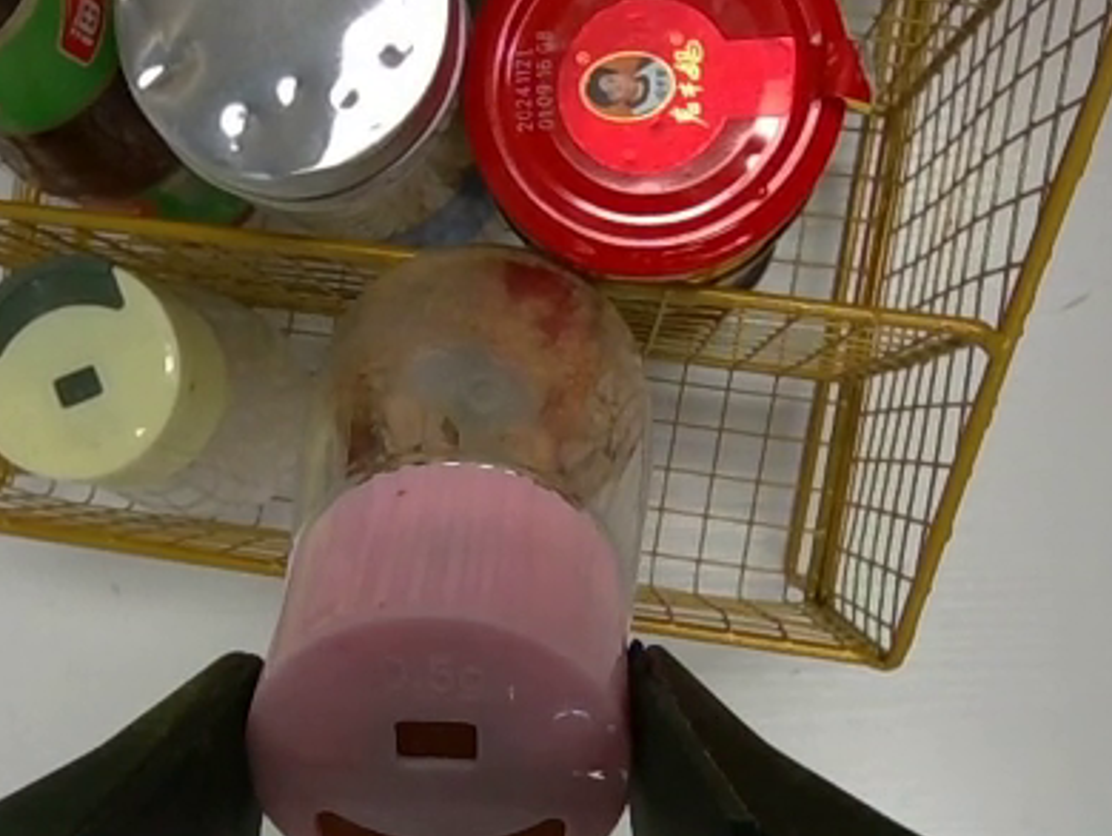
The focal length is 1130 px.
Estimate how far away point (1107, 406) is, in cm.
35.7
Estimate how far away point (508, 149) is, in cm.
19.8
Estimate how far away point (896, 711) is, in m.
0.37
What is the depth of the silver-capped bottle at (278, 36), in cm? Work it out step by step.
Physical size ≈ 5.8 cm
Opposite edges: (117, 33), (465, 40)
Size in the image = √((465 − 117)² + (40 − 33)²) = 348 px
Depth = focal length × physical size ÷ size in the image = 1130 × 5.8 ÷ 348 = 18.8 cm
